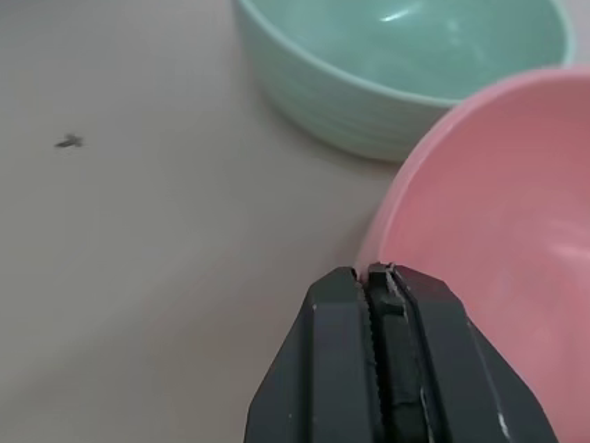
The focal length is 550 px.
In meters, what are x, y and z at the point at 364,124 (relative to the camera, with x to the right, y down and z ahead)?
(0.024, -0.033, 0.188)

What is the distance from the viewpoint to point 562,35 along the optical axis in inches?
8.69

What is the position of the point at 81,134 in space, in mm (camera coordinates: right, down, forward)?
(-82, -34, 212)

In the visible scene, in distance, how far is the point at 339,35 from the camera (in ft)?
0.815

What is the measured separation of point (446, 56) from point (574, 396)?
0.164 metres

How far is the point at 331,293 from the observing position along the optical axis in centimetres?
7.7

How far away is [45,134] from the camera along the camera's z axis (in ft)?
0.687

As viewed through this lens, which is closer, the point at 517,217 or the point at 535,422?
the point at 535,422

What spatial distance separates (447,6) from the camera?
0.254 metres

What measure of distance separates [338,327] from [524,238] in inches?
4.32

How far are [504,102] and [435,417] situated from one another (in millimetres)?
89

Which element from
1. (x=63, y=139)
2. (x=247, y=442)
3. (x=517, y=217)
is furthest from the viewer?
(x=63, y=139)

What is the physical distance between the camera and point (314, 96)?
0.183 m

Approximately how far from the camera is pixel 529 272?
16.2cm

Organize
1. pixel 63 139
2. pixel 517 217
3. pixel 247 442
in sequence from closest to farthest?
pixel 247 442
pixel 517 217
pixel 63 139

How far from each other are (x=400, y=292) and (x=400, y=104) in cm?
10.5

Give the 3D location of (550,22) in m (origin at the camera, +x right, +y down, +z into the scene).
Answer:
(0.110, -0.086, 0.231)

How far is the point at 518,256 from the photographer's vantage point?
0.161 m

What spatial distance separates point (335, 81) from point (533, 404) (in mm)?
127

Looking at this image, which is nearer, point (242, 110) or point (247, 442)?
point (247, 442)

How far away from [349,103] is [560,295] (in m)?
0.089

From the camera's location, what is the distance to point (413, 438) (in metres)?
0.060

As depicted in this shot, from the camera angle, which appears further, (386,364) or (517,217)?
(517,217)
